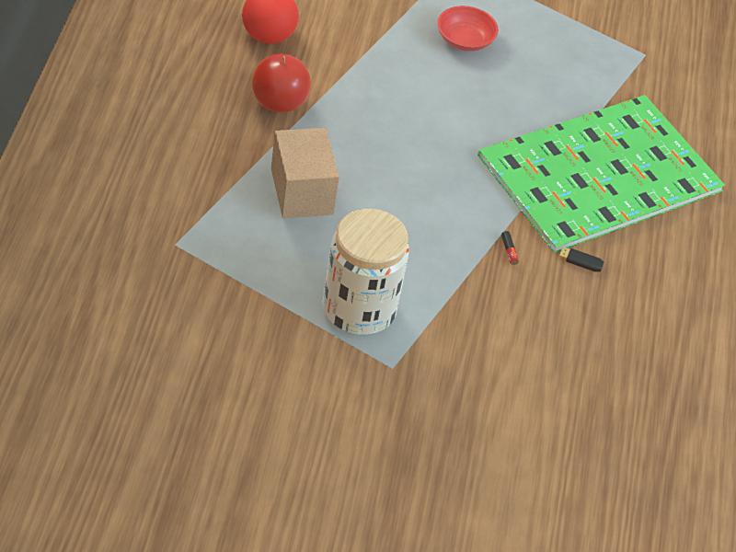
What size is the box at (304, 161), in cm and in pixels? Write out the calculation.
True size ≈ 10.0 cm
Edges: (302, 128), (308, 216)
Size in the image = sqrt((308 - 302)^2 + (216 - 128)^2) = 88 px
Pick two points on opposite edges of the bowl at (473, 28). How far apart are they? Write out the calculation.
True size ≈ 7.7 cm
Edges: (438, 28), (498, 28)
Size in the image = 498 - 438 = 60 px
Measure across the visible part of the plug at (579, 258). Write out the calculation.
True size ≈ 5.0 cm
Edges: (560, 252), (602, 266)
Size in the image = sqrt((602 - 560)^2 + (266 - 252)^2) = 44 px
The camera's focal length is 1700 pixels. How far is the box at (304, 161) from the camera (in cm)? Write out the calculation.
Depth = focal length * true size / size in the image = 1700 * 10.0 / 88 = 193.2 cm
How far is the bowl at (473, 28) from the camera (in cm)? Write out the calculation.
Depth = focal length * true size / size in the image = 1700 * 7.7 / 60 = 218.2 cm
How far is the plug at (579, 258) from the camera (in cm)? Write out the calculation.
Depth = focal length * true size / size in the image = 1700 * 5.0 / 44 = 193.2 cm
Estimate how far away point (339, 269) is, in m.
1.786
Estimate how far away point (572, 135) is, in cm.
208.1
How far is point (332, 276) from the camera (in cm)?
180.7
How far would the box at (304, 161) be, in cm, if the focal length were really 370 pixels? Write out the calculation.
Depth = focal length * true size / size in the image = 370 * 10.0 / 88 = 42.0 cm
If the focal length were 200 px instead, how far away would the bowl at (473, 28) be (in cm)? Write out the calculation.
Depth = focal length * true size / size in the image = 200 * 7.7 / 60 = 25.7 cm
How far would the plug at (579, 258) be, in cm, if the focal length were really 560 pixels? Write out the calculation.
Depth = focal length * true size / size in the image = 560 * 5.0 / 44 = 63.6 cm
